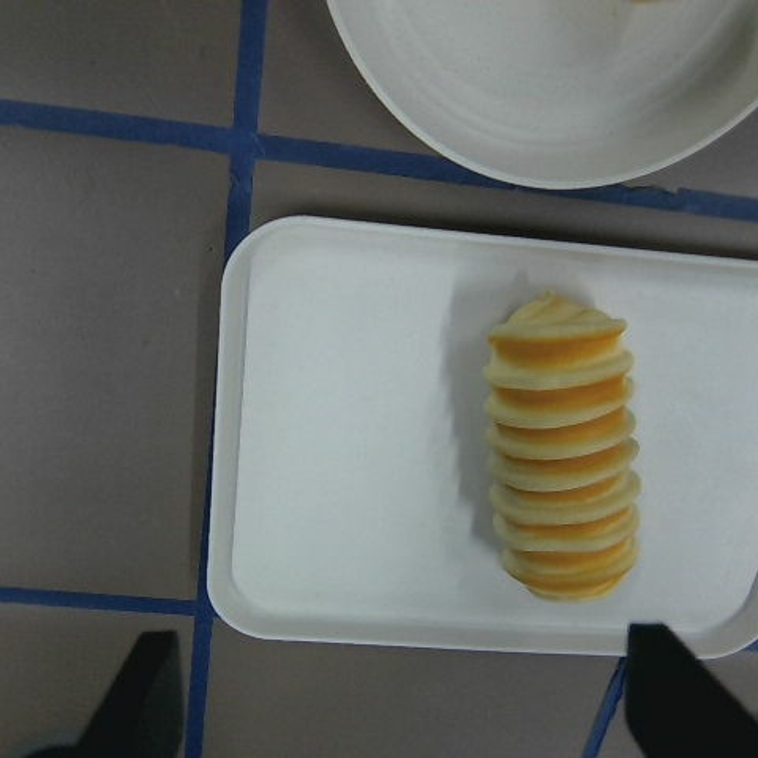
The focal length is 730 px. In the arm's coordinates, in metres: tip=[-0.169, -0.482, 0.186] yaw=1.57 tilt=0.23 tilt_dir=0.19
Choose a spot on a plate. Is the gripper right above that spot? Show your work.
Plate: at (352, 536)
Spot straight below the gripper: (350, 367)
Offset right in the picture ≈ 0.000 m
Offset up in the picture ≈ -0.093 m
Picture right, in the arm's axes = (cos(yaw), sin(yaw)) = (cos(1.57), sin(1.57)) = (0.001, 1.000)
Picture up, in the arm's axes = (-sin(yaw), cos(yaw)) = (-1.000, 0.001)
Move = offset right × picture right + offset up × picture up = 0.000 × (0.001, 1.000) + (-0.093) × (-1.000, 0.001) = (0.093, 0.000) m
Target = tip + move = (-0.169, -0.482) + (0.093, 0.000) = (-0.076, -0.482) m
Distance to move = √(0.093² + 0.000²) = 0.093 m
Lined up (within 0.02 m)? 0.093 ≥ 0.02, so no
